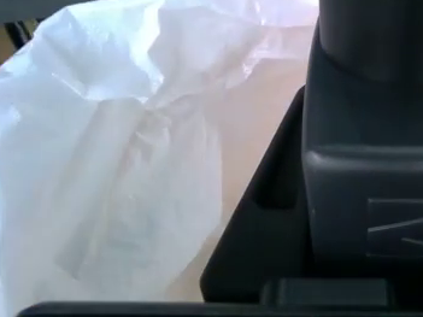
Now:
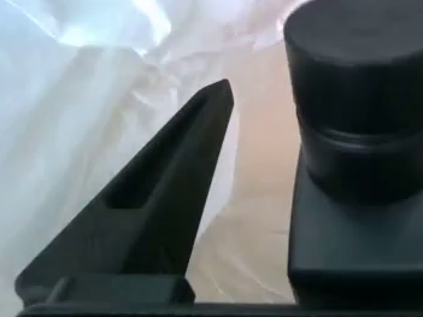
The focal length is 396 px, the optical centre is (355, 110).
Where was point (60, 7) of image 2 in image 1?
[84, 74]
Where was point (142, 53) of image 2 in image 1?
[144, 101]
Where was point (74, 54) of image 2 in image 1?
[95, 108]
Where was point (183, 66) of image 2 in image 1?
[173, 108]
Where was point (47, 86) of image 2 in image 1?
[80, 131]
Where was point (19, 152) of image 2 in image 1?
[66, 180]
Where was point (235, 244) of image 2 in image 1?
hidden
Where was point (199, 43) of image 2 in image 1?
[184, 89]
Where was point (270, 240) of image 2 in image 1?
hidden
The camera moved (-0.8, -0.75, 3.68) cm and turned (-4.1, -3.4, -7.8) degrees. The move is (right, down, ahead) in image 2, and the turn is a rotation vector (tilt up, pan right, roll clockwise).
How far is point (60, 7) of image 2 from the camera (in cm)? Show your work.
In image 1: (84, 74)
Lens distortion: small
Without the rotation = (84, 74) rotated by (4.1, 3.4, 7.8) degrees = (123, 13)
Shift in x = 123 − 60 = 63 px
Pixels from centre = 123 − 355 = -232 px
Depth = (focal length × move right − pixels from centre × move ahead) ÷ shift = (396 × (-0.8) − (-232) × 3.68) ÷ 63 = (-316.8 − (-853.76)) ÷ 63 = 536.96 ÷ 63 = 8.5 cm
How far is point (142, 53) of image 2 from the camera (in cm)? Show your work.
In image 1: (144, 101)
Lens distortion: small
Without the rotation = (144, 101) rotated by (4.1, 3.4, 7.8) degrees = (177, 47)
Shift in x = 177 − 142 = 35 px
Pixels from centre = 177 − 355 = -178 px
Depth = (focal length × move right − pixels from centre × move ahead) ÷ shift = (396 × (-0.8) − (-178) × 3.68) ÷ 35 = (-316.8 − (-655.04)) ÷ 35 = 338.24 ÷ 35 = 9.7 cm
